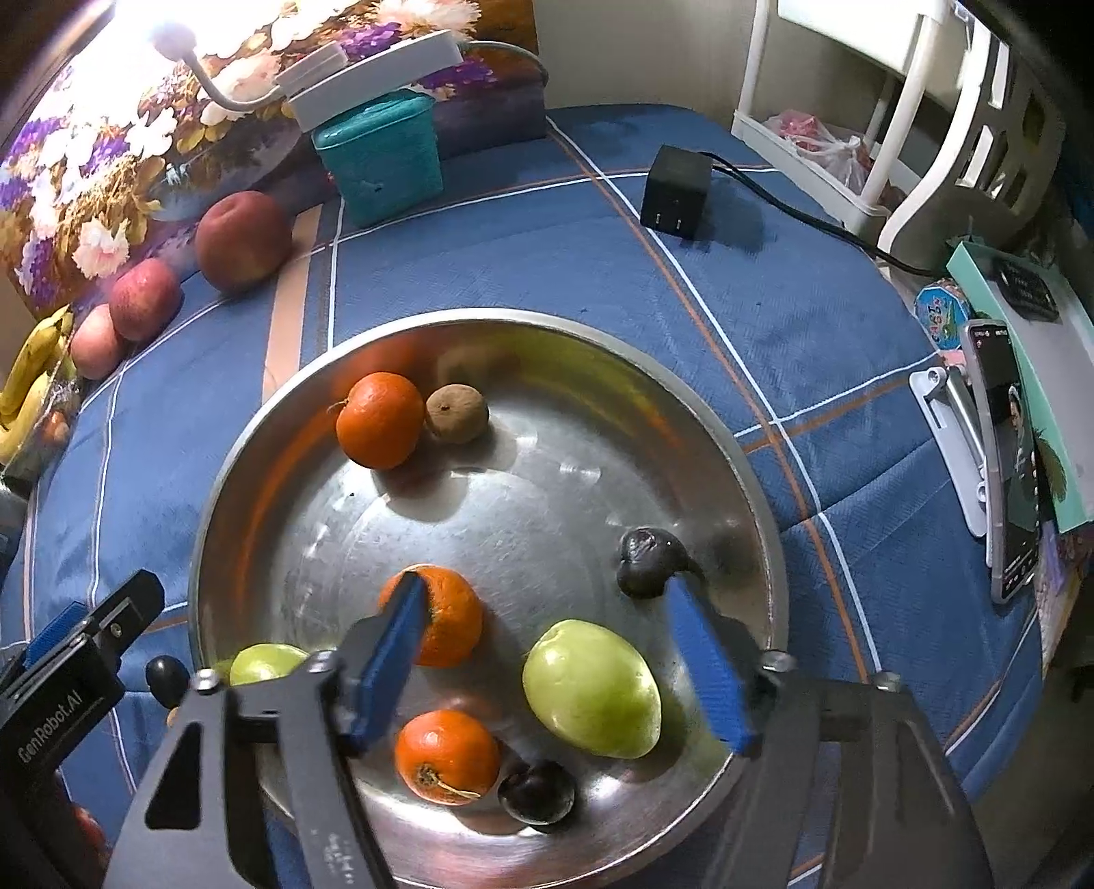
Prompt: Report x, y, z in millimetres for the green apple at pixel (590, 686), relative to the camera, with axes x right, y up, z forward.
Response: [13, -64, 111]

